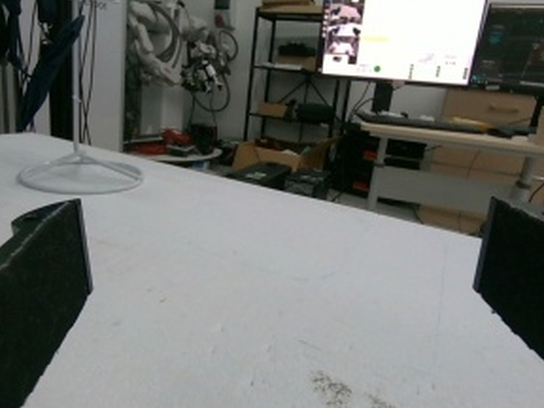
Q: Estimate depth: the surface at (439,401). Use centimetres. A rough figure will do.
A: 19 cm
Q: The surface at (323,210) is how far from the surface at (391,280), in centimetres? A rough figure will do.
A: 15 cm
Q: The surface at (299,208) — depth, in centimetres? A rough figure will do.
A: 44 cm
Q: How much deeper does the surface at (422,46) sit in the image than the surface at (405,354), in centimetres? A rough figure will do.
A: 141 cm
